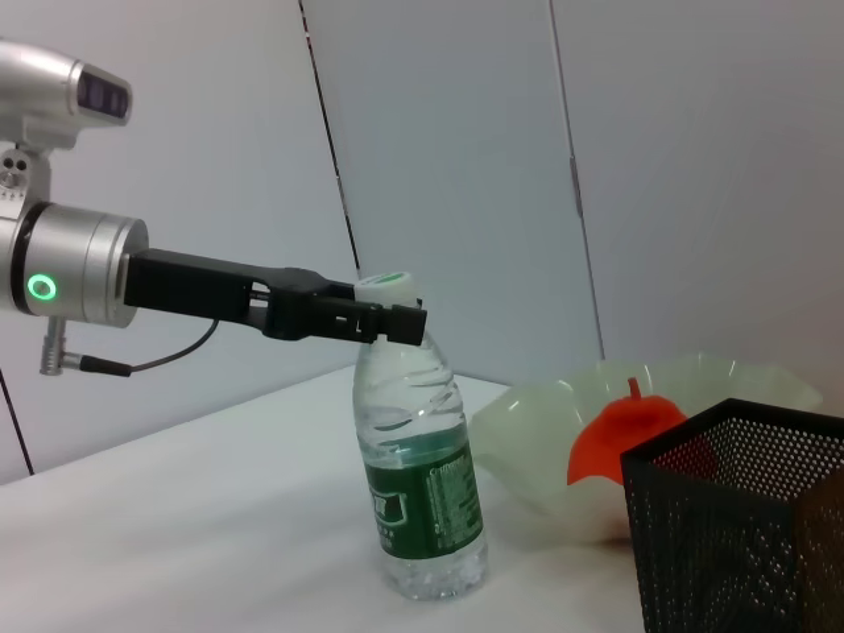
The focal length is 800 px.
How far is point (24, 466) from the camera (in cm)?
80.5
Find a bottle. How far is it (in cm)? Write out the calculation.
Pixel: (422, 488)
Edge pixels: (398, 344), (439, 598)
Span in pixels = √((439 − 398)² + (598 − 344)²) = 257 px
True span ≈ 14.3 cm
Depth = focal length × true span ÷ span in pixels = 800 × 14.3 ÷ 257 = 44.5 cm
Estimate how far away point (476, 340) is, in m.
0.811
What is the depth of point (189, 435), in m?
0.832
